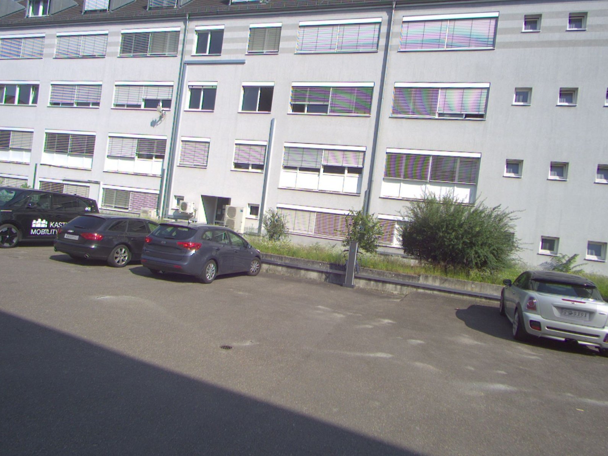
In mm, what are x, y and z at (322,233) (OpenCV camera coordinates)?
(903, 248, 18803)

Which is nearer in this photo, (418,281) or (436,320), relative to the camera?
(436,320)

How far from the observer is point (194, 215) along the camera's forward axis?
20.9 meters

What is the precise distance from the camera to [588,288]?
280 inches

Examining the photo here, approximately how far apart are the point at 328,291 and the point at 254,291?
2574mm

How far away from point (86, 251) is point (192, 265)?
10.2 feet

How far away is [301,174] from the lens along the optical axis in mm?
19401

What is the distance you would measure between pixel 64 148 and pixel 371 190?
21.9 metres

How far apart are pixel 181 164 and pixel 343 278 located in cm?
1315

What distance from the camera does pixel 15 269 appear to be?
8291 mm

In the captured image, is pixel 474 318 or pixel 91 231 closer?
pixel 474 318

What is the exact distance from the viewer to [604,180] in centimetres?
1558

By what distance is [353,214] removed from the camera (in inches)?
642

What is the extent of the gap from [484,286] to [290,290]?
607 centimetres

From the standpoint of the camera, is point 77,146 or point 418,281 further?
point 77,146

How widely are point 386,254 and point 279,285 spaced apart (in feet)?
18.1

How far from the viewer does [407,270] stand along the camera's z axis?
1259 centimetres

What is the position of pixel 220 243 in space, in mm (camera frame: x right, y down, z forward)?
(-2269, 396, 10238)

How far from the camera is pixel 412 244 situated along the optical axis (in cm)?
1375

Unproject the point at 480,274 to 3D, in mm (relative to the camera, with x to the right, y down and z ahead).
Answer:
(5685, 1443, 12084)

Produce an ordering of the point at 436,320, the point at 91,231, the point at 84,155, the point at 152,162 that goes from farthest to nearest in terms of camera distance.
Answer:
1. the point at 84,155
2. the point at 152,162
3. the point at 91,231
4. the point at 436,320

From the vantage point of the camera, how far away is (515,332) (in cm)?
764

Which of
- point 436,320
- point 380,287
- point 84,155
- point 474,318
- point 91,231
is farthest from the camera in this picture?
point 84,155
